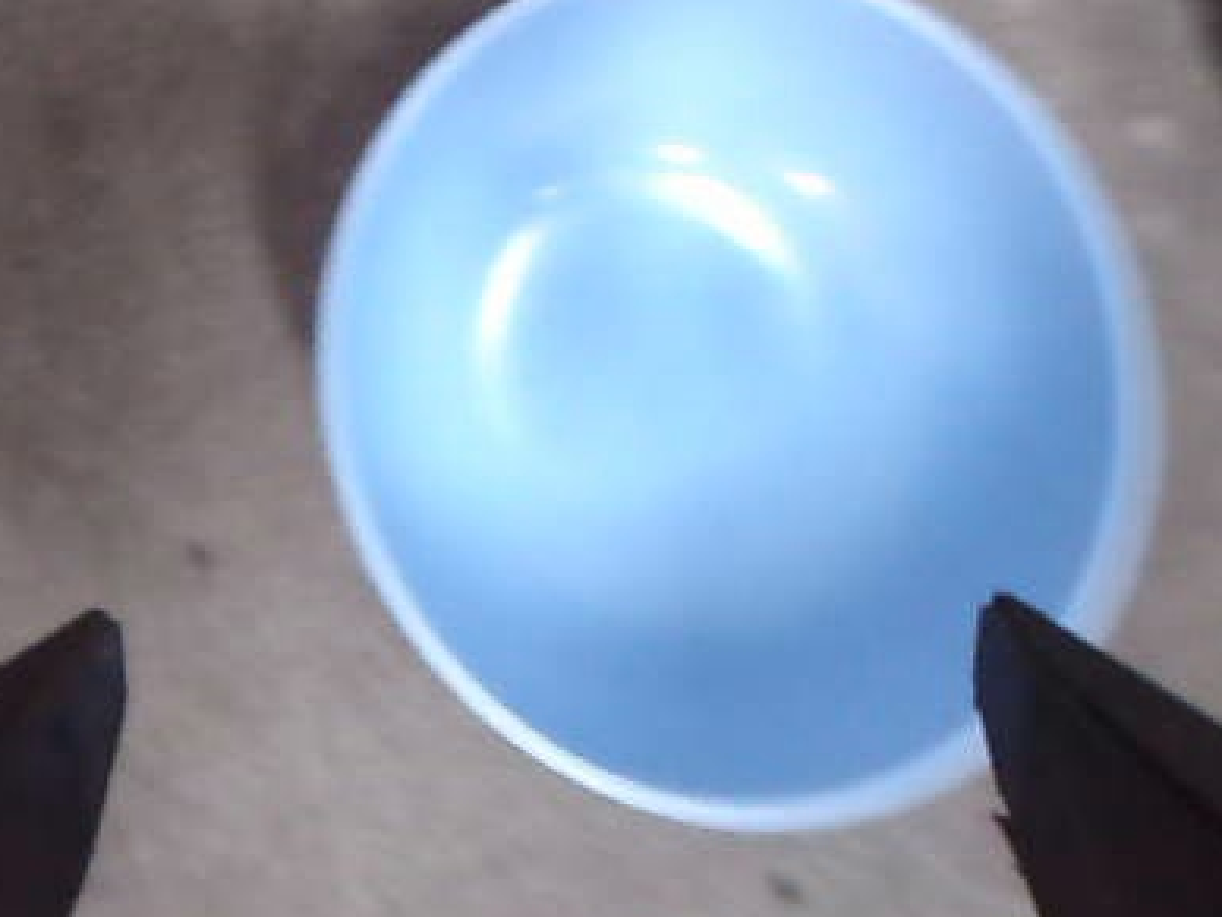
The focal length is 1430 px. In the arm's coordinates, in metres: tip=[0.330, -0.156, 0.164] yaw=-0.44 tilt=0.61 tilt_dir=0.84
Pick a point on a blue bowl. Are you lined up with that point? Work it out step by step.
Blue bowl: pixel (738, 345)
Going straight down, the gripper lands at: (445, 634)
Error right in the image ≈ 0.060 m
Error up in the image ≈ 0.053 m
Image right, in the arm's axes = (cos(yaw), sin(yaw)) = (cos(-0.44), sin(-0.44)) = (0.905, -0.426)
Image up, in the arm's axes = (-sin(yaw), cos(yaw)) = (0.426, 0.905)
Move = error right * image right + error up * image up = 0.060 * (0.905, -0.426) + 0.053 * (0.426, 0.905) = (0.077, 0.022) m
New position = tip + move = (0.330, -0.156) + (0.077, 0.022) = (0.407, -0.134) m
Length of the move = sqrt(0.077^2 + 0.022^2) = 0.080 m
Lined up (within 0.02 m)? 0.080 >= 0.02, so no
